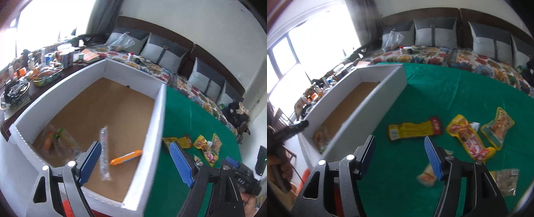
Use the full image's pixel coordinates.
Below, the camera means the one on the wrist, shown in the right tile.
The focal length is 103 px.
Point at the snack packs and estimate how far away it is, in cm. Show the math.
Position in the image: (414, 130)
Endpoints: (387, 132), (440, 125)
Span in the image = sqrt((440 - 387)^2 + (132 - 125)^2) = 53 px
Real span ≈ 15.4 cm
Distance from the camera = focal length * real span / span in the image = 103 * 15.4 / 53 = 29.9 cm
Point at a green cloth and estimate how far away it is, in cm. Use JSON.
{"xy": [458, 94], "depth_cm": 35.1}
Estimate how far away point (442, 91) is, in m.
0.381
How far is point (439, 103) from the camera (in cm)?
34.5
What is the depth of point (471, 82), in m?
0.376
